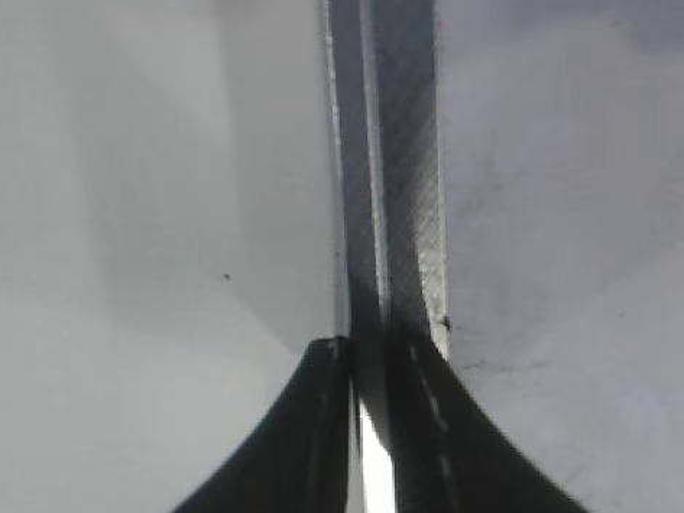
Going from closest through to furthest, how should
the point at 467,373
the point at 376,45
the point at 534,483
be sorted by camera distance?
the point at 534,483
the point at 376,45
the point at 467,373

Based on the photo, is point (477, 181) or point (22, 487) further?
point (22, 487)

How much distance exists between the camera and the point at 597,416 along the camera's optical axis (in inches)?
5.17

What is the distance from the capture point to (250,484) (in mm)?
78

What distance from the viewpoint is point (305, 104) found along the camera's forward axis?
11.2 cm

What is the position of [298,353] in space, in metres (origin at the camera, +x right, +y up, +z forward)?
(-0.008, -0.018, 0.134)

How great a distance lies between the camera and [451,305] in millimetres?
121

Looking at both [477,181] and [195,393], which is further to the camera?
[195,393]

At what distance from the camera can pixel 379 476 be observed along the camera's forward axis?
134mm

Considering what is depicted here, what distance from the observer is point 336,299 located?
0.128 m

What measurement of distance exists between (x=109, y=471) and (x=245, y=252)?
0.171 ft

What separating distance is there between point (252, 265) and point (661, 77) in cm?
7.5

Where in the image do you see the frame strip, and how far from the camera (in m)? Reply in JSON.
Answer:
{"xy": [396, 169], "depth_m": 0.110}

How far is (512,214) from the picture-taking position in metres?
0.116

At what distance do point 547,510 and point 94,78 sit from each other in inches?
3.52

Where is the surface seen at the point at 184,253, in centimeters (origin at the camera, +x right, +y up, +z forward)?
(-2.7, 0.1, 12.5)

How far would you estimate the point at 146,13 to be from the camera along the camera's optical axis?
109 millimetres
